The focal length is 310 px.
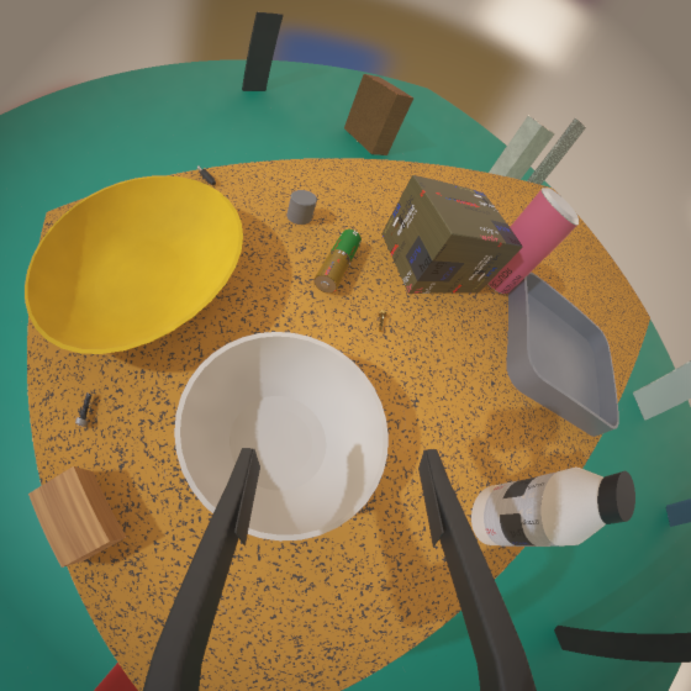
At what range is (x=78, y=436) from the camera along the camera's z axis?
0.486ft

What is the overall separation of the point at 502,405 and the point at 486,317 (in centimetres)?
10.0

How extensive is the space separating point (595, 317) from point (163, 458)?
62.1cm

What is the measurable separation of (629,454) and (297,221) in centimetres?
227.5

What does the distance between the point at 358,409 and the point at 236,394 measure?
7.8 cm

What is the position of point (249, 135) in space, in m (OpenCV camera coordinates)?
(-0.608, -1.338, 1.594)

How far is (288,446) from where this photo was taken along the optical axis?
19.0cm

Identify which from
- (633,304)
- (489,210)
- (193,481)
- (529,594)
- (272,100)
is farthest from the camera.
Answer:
(272,100)

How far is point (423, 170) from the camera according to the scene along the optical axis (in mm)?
446

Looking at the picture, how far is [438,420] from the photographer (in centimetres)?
23.6

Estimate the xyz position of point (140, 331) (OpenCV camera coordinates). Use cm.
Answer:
(-14.5, -1.0, 18.6)

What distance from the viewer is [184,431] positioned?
0.474 feet

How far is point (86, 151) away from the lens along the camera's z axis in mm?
1182

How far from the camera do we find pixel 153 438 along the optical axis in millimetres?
168

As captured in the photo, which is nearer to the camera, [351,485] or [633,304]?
[351,485]

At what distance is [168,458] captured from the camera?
6.52 inches

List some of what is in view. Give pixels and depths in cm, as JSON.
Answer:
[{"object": "cylinder", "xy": [301, 206], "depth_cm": 27.3}, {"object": "battery", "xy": [337, 262], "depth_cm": 25.4}, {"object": "block", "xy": [75, 516], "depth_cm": 10.7}, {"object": "bottle", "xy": [552, 508], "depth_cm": 13.6}, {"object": "bowl", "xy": [289, 428], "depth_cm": 19.6}, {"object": "bolt", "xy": [381, 318], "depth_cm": 26.0}]

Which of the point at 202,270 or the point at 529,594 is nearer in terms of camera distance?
the point at 202,270
